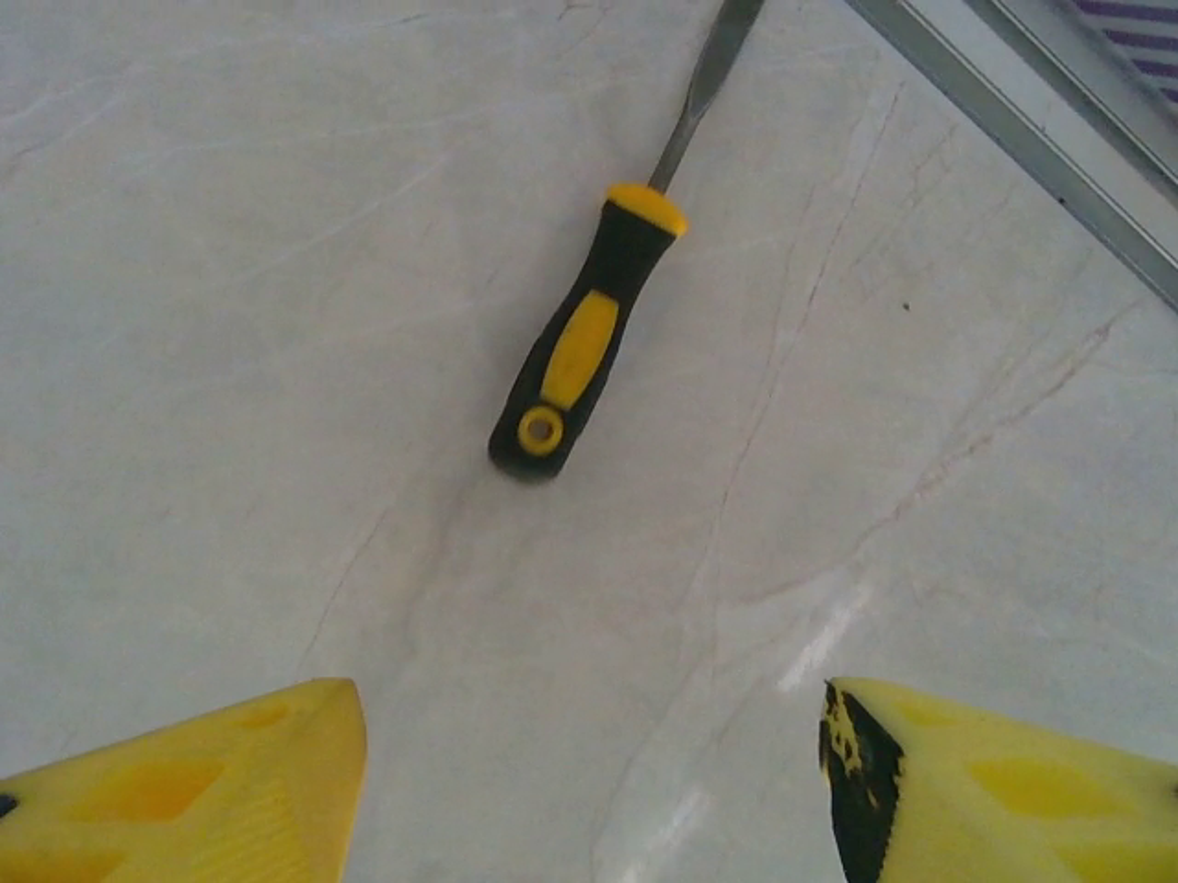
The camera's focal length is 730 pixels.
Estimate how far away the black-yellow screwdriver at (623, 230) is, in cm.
14.6
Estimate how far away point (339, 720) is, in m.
0.085
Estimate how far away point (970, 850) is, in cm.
5.9
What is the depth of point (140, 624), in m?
0.148
